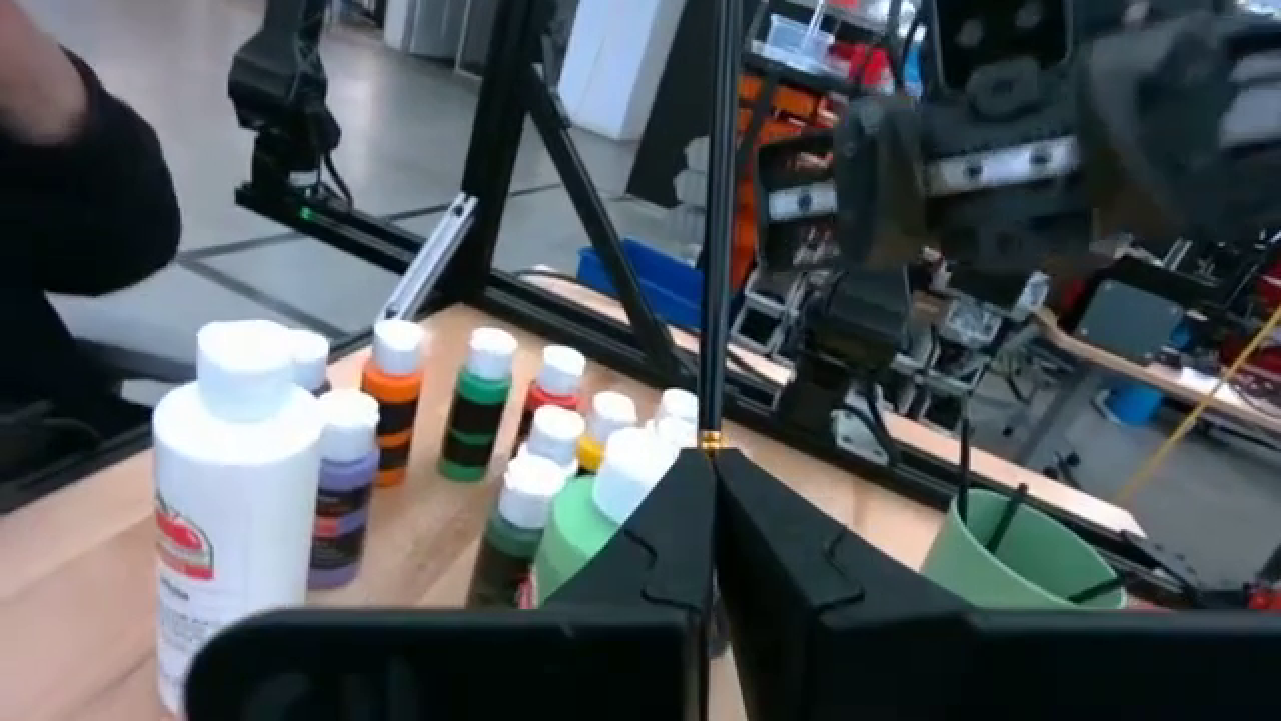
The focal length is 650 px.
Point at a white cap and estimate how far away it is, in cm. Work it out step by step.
Pixel: (397, 333)
Opposite edges: (398, 321), (398, 373)
Apparent size = 373 - 321 = 52 px
True size ~ 3.0 cm
Distance from the camera = focal length * true size / apparent size = 650 * 3.0 / 52 = 37.5 cm
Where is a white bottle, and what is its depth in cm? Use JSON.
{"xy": [237, 419], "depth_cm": 20.0}
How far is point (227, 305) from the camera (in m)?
2.092
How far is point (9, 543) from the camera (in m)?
0.291
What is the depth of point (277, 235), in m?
2.616
